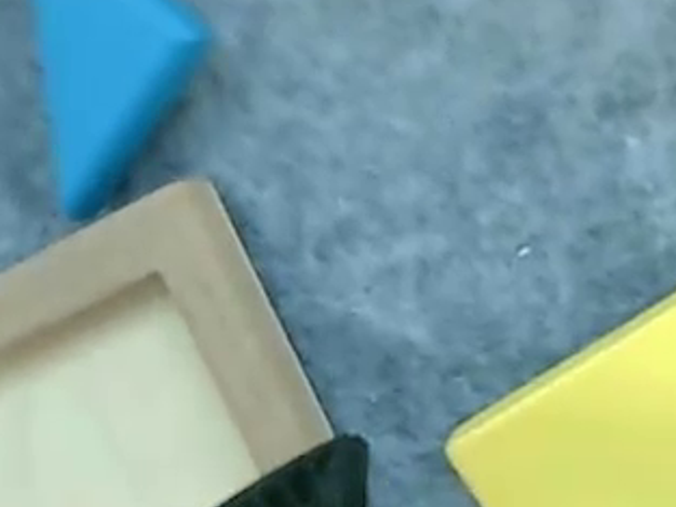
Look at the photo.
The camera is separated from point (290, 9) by 140 mm.
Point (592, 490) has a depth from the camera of 127 mm.
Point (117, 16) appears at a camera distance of 138 mm.
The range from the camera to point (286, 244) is 145 mm.
